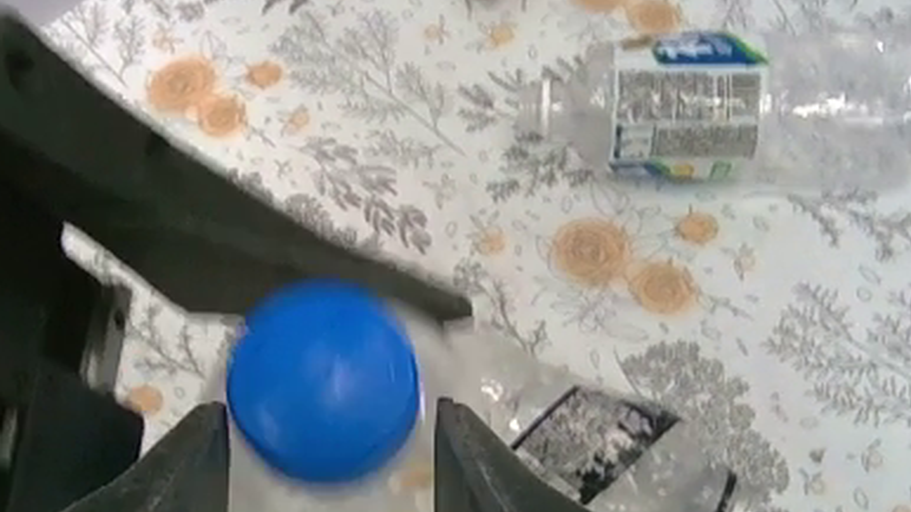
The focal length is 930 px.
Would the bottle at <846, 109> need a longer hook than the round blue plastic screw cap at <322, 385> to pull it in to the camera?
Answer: Yes
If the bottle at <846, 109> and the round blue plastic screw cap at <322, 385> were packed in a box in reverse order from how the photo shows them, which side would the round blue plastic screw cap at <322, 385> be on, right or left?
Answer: Right
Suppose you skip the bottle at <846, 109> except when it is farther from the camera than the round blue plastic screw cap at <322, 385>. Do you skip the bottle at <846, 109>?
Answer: No
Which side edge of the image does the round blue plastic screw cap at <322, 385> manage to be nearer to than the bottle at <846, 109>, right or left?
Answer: Left
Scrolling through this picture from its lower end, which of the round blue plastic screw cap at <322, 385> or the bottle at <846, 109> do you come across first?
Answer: The round blue plastic screw cap
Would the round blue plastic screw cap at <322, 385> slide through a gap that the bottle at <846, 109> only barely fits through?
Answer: Yes
